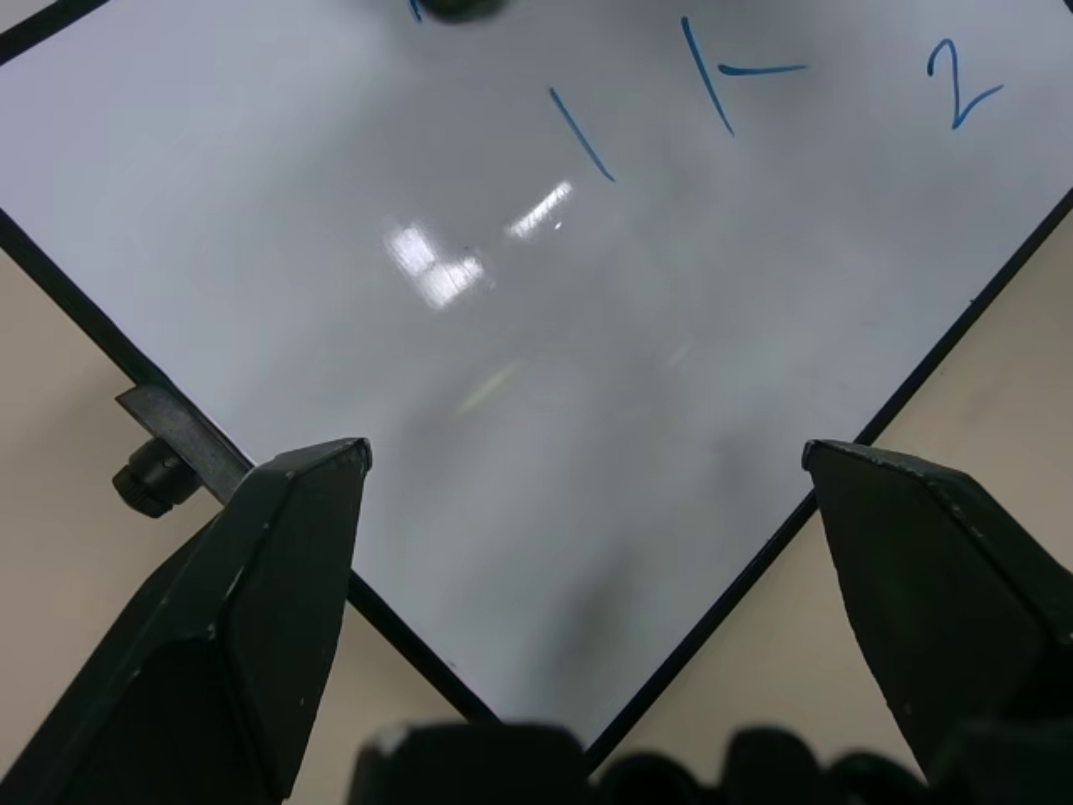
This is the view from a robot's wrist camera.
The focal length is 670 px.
### From this photo, how wide is the black knob at (148, 478) in centimetres?
The width across the black knob at (148, 478) works out to 1.4 cm.

### Need depth of the black knob at (148, 478) from the camera. Use centimetres.
The distance between the lens and the black knob at (148, 478) is 12.4 cm.

